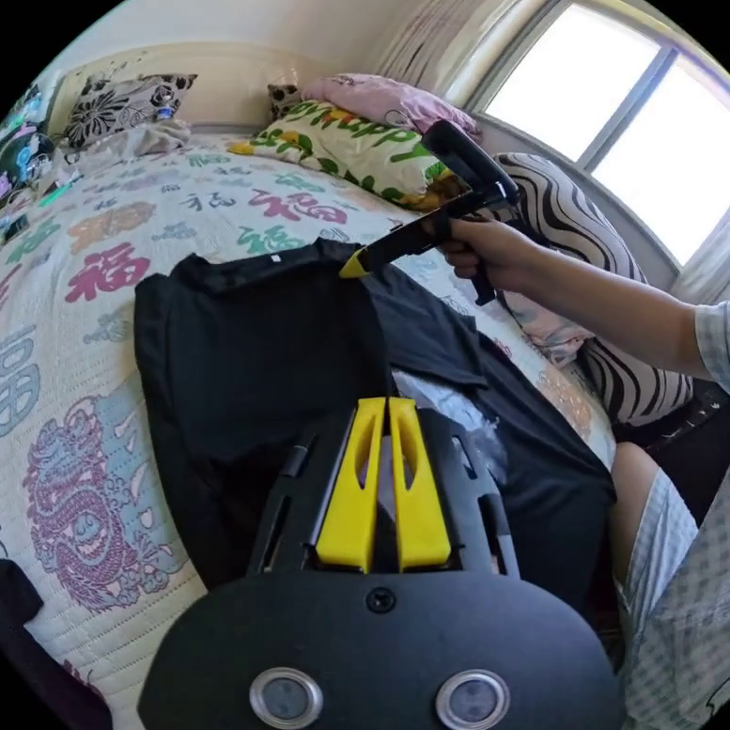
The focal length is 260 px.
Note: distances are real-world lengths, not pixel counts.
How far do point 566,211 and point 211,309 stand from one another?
0.968 metres

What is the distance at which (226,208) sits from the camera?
1.502 ft

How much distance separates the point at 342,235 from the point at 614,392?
2.564 feet

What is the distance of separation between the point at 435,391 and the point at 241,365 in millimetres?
224

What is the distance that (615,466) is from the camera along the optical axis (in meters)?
0.403

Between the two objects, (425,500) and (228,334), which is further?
(228,334)

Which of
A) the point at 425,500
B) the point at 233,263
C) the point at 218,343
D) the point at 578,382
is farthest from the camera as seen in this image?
the point at 578,382

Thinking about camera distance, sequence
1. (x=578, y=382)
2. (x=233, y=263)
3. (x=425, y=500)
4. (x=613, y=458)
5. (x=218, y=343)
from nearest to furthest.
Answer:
1. (x=425, y=500)
2. (x=218, y=343)
3. (x=233, y=263)
4. (x=613, y=458)
5. (x=578, y=382)

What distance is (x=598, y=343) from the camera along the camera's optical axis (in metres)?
0.554

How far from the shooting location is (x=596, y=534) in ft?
0.870

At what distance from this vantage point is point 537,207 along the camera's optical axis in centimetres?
68.4

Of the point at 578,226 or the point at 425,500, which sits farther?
the point at 578,226

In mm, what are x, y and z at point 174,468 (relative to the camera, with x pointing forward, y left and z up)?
(165, 150, -75)

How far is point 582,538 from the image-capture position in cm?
24.7

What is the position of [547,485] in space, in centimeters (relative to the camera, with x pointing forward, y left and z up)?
(28.2, -25.0, -16.1)

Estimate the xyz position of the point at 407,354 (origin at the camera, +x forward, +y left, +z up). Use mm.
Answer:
(335, -54, 14)

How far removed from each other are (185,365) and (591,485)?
0.610 m

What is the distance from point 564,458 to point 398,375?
11.96 inches

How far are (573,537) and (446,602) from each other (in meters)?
0.392

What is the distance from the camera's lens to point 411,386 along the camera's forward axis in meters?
0.308

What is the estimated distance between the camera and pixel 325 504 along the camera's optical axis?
0.228 feet

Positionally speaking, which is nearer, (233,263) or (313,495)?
(313,495)

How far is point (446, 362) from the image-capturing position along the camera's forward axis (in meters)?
0.359
